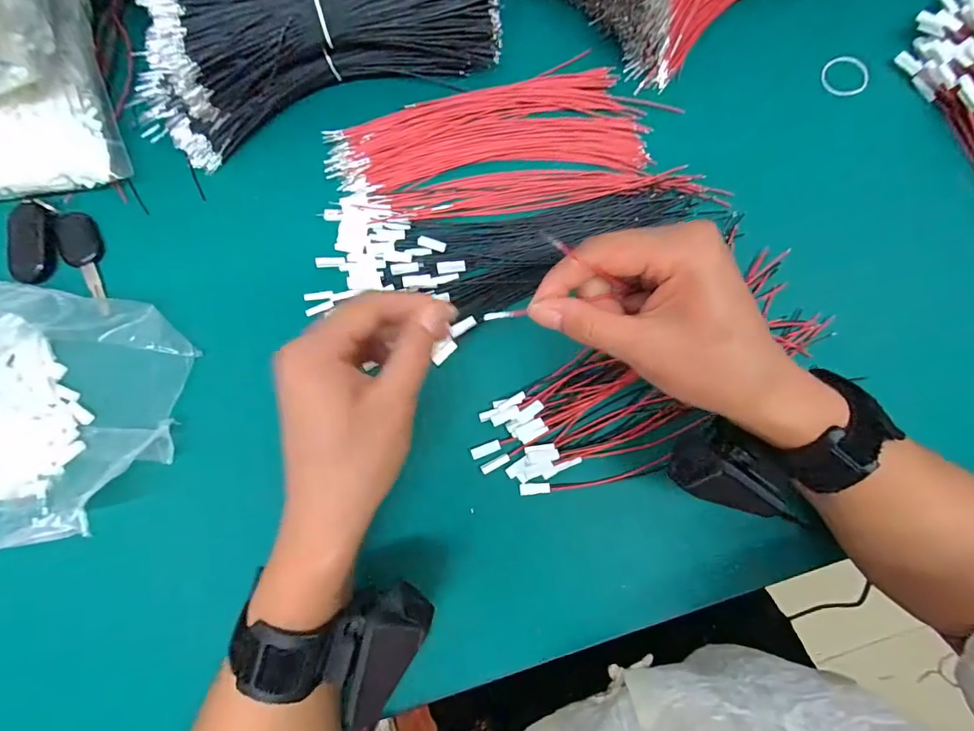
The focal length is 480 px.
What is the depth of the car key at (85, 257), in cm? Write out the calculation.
Edges: (85, 214), (103, 313)
Actual size ≈ 7.3 cm
Size in pixels = √((103 - 85)² + (313 - 214)²) = 101 px
Distance from the camera = focal length · actual size / size in pixels = 480 · 7.3 / 101 = 34.7 cm
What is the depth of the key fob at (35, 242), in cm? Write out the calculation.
Edges: (32, 200), (32, 284)
Actual size ≈ 5.9 cm
Size in pixels = 284 - 200 = 84 px
Distance from the camera = focal length · actual size / size in pixels = 480 · 5.9 / 84 = 33.7 cm
